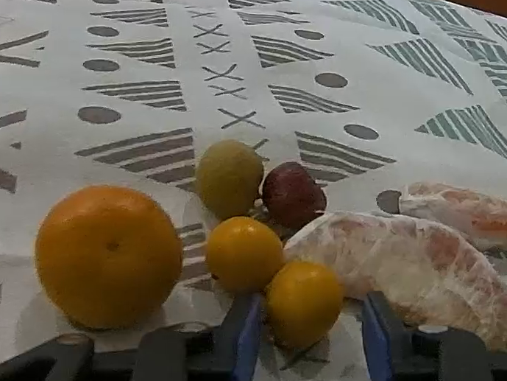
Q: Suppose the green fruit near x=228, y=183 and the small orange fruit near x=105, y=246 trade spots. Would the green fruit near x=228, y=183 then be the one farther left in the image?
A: yes
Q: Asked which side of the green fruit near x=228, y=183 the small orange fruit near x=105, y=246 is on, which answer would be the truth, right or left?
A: left
